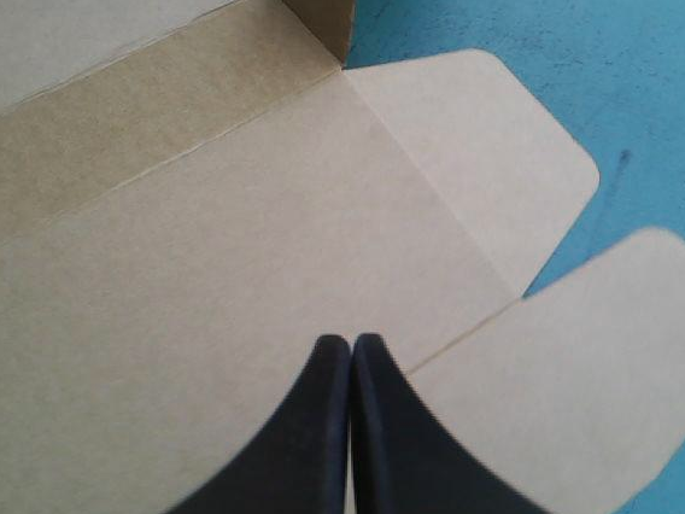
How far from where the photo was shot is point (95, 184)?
0.355 metres

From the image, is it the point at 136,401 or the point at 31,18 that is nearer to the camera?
the point at 136,401

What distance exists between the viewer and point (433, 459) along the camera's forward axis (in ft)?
0.255

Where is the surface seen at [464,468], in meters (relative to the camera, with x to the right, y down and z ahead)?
(0.015, 0.026, 0.076)

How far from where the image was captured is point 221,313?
324mm

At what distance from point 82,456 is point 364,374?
0.812 feet

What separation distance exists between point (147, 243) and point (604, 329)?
0.841 feet

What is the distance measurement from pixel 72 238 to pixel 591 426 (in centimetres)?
29.6

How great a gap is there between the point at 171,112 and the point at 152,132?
0.059ft

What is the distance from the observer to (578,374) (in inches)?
12.43

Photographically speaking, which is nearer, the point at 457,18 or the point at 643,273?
the point at 643,273

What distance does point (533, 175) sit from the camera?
1.199 ft

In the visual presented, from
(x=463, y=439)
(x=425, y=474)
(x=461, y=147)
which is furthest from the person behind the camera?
(x=461, y=147)

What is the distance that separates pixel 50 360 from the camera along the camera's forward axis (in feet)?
1.033

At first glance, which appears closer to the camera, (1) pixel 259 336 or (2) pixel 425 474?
(2) pixel 425 474

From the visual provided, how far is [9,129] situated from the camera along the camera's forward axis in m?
0.370

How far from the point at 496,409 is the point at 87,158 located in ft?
0.903

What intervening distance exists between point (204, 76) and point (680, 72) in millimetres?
321

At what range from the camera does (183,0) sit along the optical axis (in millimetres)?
412

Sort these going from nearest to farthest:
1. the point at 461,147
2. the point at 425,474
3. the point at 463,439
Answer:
the point at 425,474 < the point at 463,439 < the point at 461,147

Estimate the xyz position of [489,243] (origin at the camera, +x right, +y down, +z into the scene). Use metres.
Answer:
(0.085, -0.008, 0.344)

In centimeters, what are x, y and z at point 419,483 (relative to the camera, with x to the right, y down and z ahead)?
(0.9, 2.6, 7.2)

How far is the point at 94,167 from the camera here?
0.359m
